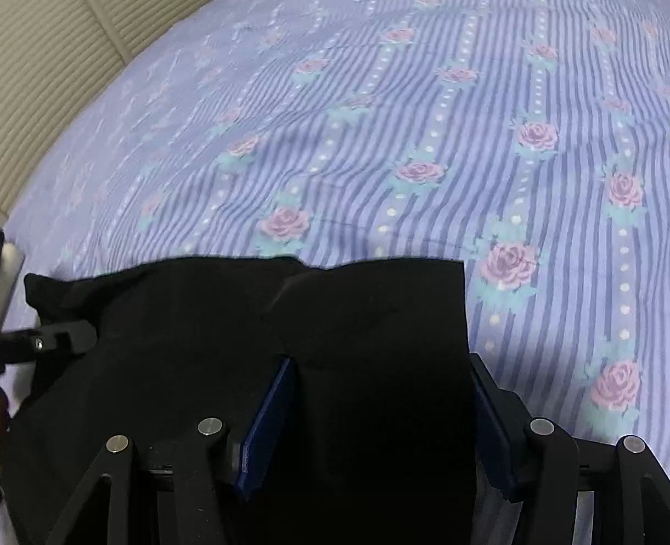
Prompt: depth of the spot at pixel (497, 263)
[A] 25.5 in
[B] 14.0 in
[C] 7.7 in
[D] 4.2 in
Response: [D] 4.2 in

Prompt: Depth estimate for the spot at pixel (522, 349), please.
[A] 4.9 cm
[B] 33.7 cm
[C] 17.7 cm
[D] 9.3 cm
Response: [D] 9.3 cm

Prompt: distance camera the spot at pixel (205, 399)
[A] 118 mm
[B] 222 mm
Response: [A] 118 mm

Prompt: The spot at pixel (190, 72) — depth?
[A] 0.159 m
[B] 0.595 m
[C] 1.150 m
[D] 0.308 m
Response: [D] 0.308 m

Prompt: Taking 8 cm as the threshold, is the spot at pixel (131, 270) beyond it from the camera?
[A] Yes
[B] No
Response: [A] Yes

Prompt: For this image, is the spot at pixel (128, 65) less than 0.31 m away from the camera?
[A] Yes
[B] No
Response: [B] No

